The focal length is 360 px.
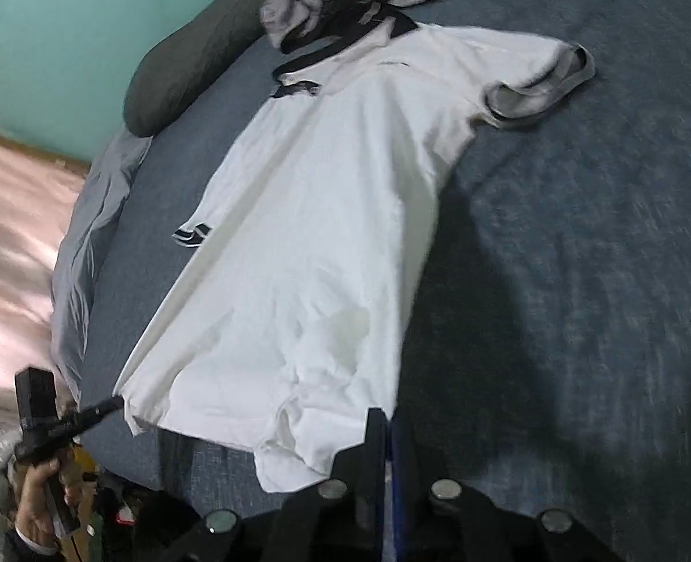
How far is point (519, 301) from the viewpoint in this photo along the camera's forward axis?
0.229 m

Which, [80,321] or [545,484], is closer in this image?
[545,484]

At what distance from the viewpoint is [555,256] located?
0.223 meters

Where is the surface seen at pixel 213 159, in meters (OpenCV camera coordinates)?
(-0.295, -0.275, 0.721)

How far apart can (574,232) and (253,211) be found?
36.0 centimetres

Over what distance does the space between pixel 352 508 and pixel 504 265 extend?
0.224m

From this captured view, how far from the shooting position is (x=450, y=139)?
311 millimetres

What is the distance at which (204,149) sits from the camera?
2.601 ft

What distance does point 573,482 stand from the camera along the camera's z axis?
155mm

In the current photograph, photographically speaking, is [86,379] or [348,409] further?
[86,379]

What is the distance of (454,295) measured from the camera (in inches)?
10.49

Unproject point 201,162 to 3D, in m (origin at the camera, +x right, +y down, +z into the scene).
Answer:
(-0.347, -0.288, 0.770)

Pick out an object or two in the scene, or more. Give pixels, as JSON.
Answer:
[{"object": "shirt", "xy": [319, 232]}]

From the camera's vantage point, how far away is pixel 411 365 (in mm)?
265

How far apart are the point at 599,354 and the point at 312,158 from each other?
14.17 inches

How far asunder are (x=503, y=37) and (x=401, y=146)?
0.199m

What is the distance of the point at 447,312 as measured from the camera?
10.37 inches
